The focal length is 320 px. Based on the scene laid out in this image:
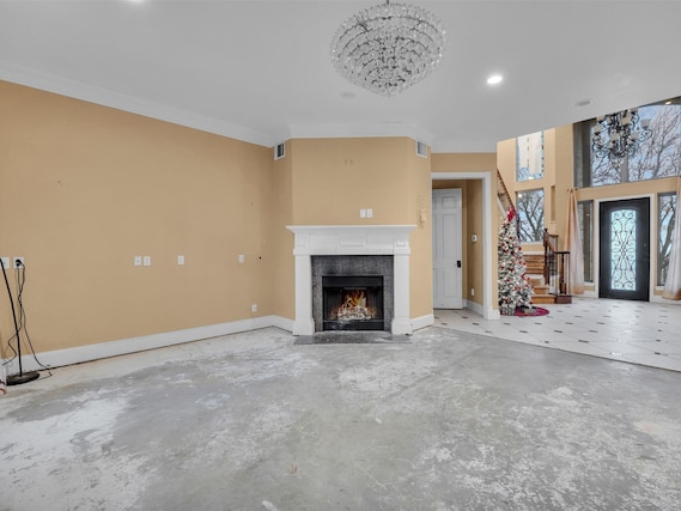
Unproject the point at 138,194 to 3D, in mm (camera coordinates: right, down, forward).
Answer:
(-2571, -779, 4288)

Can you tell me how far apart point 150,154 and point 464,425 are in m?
4.71

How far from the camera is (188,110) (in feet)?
14.9

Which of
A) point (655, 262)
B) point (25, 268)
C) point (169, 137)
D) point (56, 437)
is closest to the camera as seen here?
point (56, 437)

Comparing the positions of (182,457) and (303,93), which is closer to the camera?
(182,457)

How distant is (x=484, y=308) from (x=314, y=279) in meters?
3.24

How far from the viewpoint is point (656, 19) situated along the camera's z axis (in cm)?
256

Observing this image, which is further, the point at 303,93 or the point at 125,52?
the point at 303,93

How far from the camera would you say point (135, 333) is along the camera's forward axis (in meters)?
4.27

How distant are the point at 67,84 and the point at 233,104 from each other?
1.74 metres

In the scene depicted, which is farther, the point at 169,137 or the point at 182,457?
the point at 169,137

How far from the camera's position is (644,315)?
5680 millimetres

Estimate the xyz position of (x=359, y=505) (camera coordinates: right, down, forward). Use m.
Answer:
(0.10, 1.24, 1.59)

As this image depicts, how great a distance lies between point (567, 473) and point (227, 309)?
4462 mm

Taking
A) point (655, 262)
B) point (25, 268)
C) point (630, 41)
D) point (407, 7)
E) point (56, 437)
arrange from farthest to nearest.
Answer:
point (655, 262), point (25, 268), point (630, 41), point (56, 437), point (407, 7)

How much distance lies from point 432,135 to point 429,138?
0.29 ft

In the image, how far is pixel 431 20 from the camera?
203 cm

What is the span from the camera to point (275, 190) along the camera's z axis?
5.38 m

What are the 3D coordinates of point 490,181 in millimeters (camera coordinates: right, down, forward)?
(2710, -1337, 5693)

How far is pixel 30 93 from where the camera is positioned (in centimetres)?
364

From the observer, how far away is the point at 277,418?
246 cm

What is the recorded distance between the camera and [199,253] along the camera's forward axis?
477cm

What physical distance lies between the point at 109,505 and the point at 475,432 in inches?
84.0
